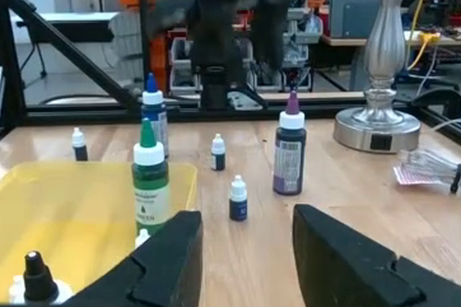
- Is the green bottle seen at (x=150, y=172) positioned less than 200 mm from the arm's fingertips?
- nope
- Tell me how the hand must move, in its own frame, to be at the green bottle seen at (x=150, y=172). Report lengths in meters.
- left 0.062 m, then down 0.092 m, then forward 0.239 m
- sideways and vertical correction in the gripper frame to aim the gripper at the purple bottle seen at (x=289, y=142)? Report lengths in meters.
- right 0.079 m, then down 0.098 m
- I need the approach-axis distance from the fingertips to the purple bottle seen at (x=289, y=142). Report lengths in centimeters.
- 33.7 cm
